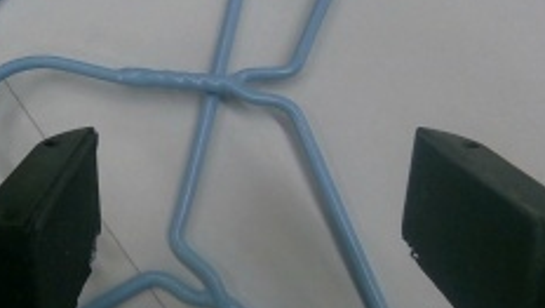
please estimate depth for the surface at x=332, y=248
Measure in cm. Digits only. 15.4
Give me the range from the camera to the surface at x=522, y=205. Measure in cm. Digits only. 7.7
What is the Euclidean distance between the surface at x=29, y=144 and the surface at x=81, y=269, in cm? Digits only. 8.3
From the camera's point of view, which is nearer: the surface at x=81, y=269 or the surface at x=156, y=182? surface at x=81, y=269
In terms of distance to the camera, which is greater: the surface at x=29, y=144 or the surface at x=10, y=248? surface at x=29, y=144
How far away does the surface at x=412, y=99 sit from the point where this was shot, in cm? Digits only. 16.9
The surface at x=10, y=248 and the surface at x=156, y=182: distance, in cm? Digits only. 9.1
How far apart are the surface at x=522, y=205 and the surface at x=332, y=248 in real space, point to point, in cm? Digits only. 8.1
